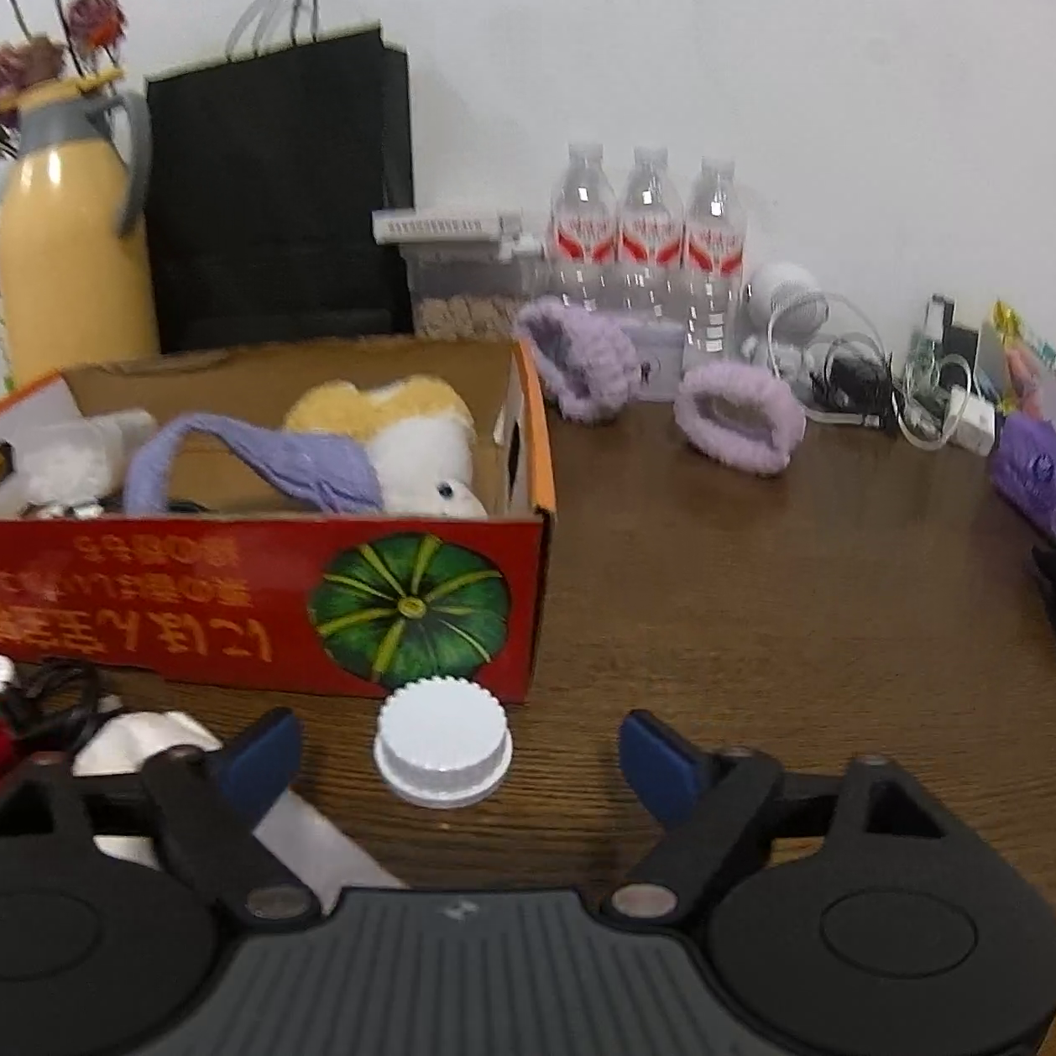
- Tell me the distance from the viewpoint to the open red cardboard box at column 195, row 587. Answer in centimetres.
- 17.8 cm
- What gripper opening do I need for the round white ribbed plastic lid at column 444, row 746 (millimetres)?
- 39 mm
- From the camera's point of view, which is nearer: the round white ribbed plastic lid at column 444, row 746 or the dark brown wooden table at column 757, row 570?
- The round white ribbed plastic lid
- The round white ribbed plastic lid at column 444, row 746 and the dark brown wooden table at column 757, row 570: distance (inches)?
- 7.3 in
